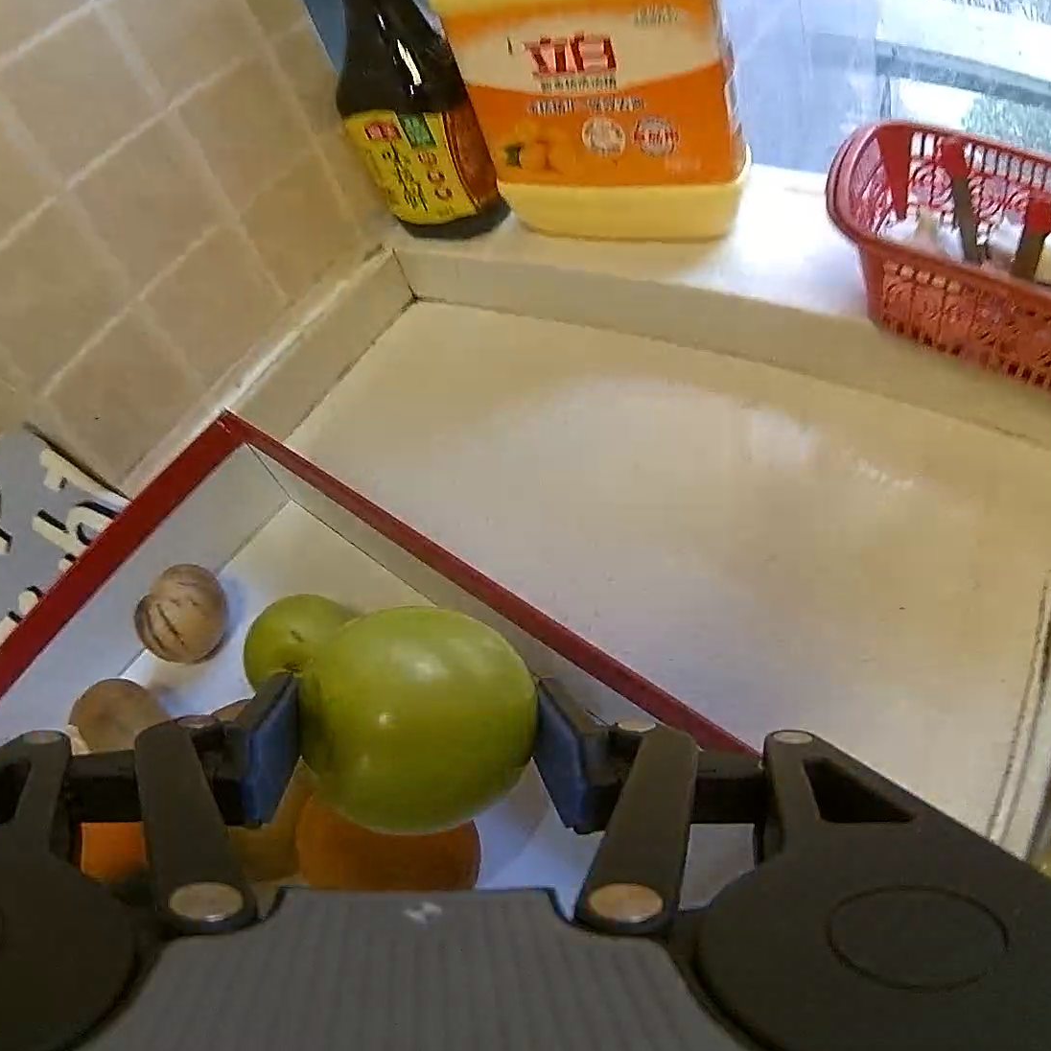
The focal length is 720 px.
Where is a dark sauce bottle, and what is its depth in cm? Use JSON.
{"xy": [403, 103], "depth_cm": 35.6}
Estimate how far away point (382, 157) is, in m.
0.397
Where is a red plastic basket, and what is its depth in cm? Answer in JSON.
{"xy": [978, 315], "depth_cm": 22.7}
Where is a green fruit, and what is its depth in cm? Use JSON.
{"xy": [418, 712], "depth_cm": 11.5}
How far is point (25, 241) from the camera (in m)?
0.290
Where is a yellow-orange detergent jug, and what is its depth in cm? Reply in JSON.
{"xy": [578, 15], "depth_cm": 26.6}
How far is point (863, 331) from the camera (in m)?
0.291
